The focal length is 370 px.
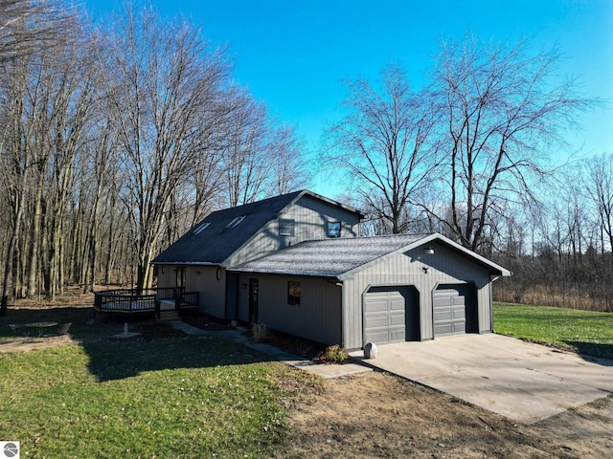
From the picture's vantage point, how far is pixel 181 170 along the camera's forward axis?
21.9 m

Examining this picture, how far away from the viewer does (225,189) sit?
3181 centimetres

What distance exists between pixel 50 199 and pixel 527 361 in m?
26.6

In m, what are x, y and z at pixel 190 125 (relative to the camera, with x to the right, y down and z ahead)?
(-6.67, -5.95, 21.25)

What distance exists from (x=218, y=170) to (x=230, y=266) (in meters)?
14.1

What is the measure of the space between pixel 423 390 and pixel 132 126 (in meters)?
20.1

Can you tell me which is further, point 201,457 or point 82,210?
point 82,210

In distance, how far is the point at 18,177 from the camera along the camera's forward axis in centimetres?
1786

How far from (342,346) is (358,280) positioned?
189cm

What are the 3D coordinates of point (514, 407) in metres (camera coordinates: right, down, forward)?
(3.73, 3.20, 6.64)

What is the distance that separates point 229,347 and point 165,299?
9583 mm

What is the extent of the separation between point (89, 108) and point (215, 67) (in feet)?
26.5

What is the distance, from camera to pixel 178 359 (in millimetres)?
9992

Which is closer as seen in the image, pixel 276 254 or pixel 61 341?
pixel 61 341

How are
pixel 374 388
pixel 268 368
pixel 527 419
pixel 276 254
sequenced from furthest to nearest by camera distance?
pixel 276 254 → pixel 268 368 → pixel 374 388 → pixel 527 419

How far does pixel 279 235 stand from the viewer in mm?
16500

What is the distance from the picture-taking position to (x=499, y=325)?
15391mm

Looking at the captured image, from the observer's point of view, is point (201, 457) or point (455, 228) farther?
point (455, 228)

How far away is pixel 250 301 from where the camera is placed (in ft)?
48.7

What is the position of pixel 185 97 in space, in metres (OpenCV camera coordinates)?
(-6.82, -7.47, 20.88)

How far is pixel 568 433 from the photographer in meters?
5.67

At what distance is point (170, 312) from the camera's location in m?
16.7

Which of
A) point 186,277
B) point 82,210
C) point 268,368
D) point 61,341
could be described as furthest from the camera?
point 82,210
